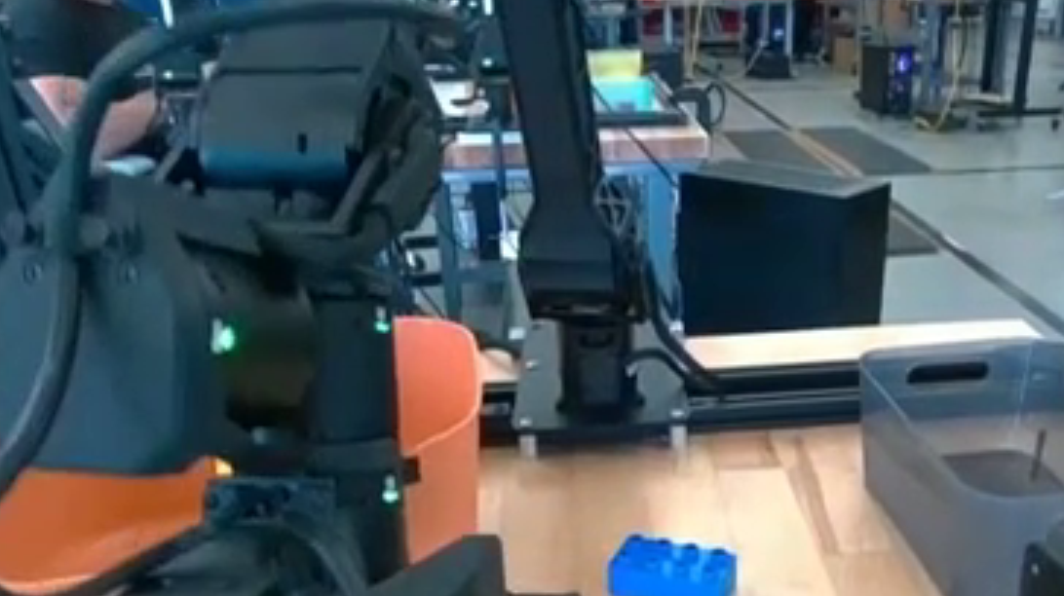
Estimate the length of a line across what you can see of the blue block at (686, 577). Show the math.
Actual size ≈ 6.8 cm
Edge pixels: (612, 564), (736, 586)
Size in the image = √((736 - 612)² + (586 - 564)²) = 126 px
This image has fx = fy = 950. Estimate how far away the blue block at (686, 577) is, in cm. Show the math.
Depth = focal length · actual size / size in the image = 950 · 6.8 / 126 = 51.3 cm
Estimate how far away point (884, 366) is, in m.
0.616
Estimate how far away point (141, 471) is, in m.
0.226
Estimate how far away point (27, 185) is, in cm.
57.2
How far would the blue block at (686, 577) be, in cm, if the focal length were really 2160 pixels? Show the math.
Depth = focal length · actual size / size in the image = 2160 · 6.8 / 126 = 116.6 cm
